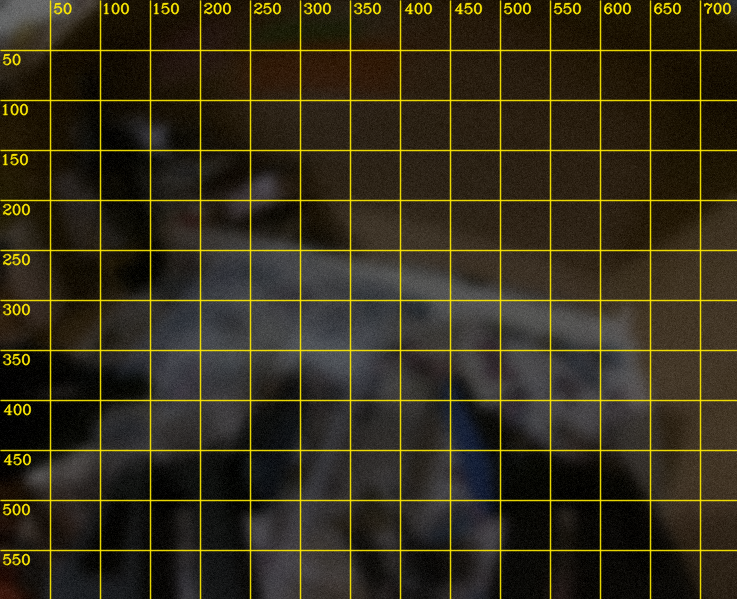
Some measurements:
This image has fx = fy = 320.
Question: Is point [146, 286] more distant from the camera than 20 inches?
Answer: No

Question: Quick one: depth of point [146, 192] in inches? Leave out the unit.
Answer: 11.8

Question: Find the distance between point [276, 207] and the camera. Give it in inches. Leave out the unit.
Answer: 14.9

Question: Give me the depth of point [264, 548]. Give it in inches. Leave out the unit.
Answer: 5.8

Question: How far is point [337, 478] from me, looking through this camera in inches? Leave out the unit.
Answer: 7.9

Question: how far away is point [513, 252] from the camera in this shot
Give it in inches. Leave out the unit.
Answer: 14.6

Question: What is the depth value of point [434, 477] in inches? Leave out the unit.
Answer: 8.1

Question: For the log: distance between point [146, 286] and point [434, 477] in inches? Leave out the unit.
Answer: 15.4

